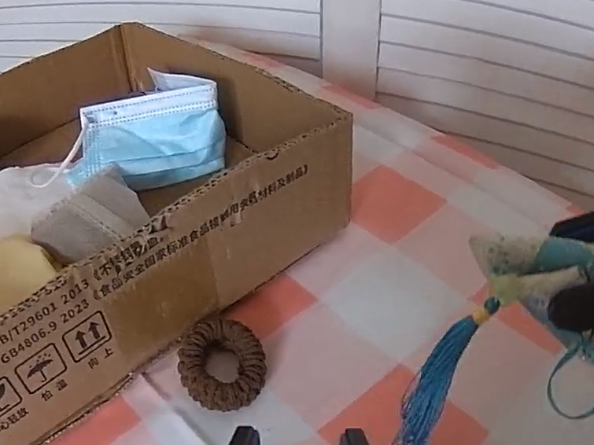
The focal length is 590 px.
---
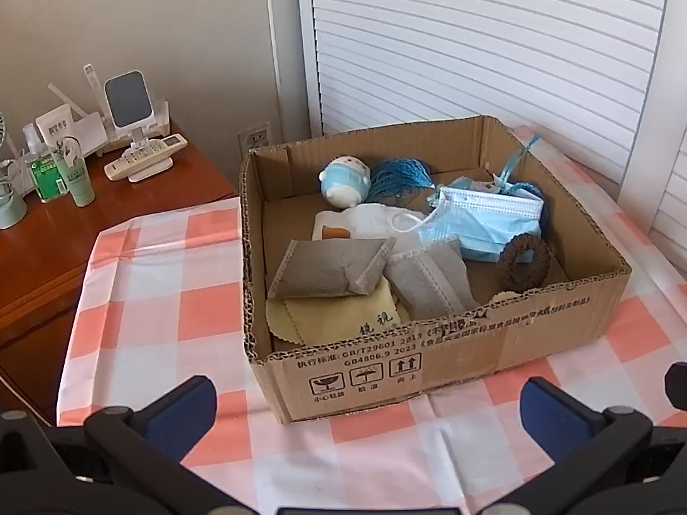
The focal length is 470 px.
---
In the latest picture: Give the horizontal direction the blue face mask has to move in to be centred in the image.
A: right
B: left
B: left
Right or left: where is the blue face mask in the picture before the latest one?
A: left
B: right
A: left
